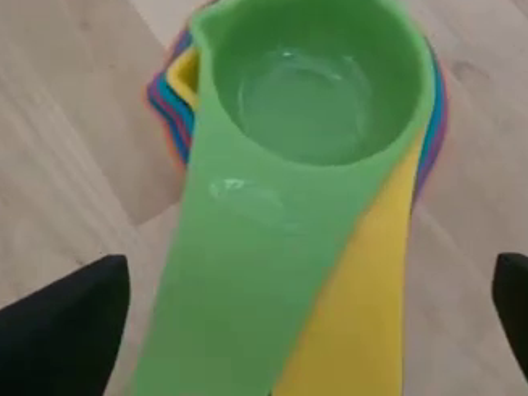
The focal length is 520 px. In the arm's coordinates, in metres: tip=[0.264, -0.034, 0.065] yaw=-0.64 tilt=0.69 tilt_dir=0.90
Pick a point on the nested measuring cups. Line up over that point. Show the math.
Nested measuring cups: at (302, 102)
Going straight down, the gripper lands at: (303, 281)
Offset right in the image ≈ 0.003 m
Offset up in the image ≈ 0.052 m
Image right, in the arm's axes = (cos(yaw), sin(yaw)) = (cos(-0.64), sin(-0.64)) = (0.802, -0.597)
Image up, in the arm's axes = (-sin(yaw), cos(yaw)) = (0.597, 0.802)
Move = offset right · image right + offset up · image up = 0.003 · (0.802, -0.597) + 0.052 · (0.597, 0.802) = (0.033, 0.040) m
Goal = tip + move = (0.264, -0.034) + (0.033, 0.040) = (0.297, 0.006) m
Distance to move = √(0.033² + 0.040²) = 0.052 m
Lined up to begin with (within 0.02 m)? 0.052 ≥ 0.02, so no
